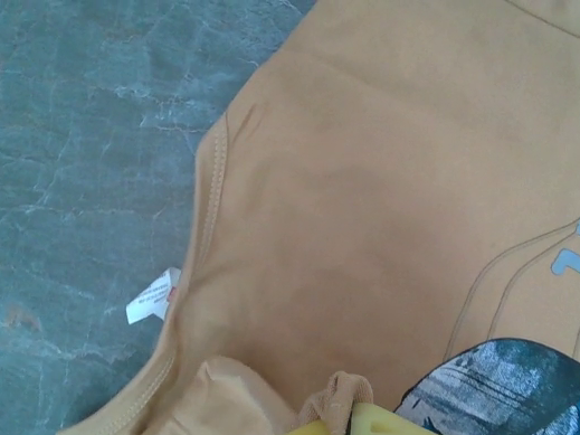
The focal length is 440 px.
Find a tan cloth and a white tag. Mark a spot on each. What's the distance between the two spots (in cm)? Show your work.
Tan cloth: at (441, 176), depth ≈ 20.2 cm
White tag: at (154, 301), depth ≈ 21.6 cm
Gap across the image ≈ 15.0 cm
Depth gap = 21.6 - 20.2 = 1.4 cm
Distance = √(gap across the image² + depth gap²) = √(15.0² + 1.4²) = 15.1 cm
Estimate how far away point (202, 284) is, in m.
0.209
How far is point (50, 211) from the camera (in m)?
0.214
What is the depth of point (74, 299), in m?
0.217
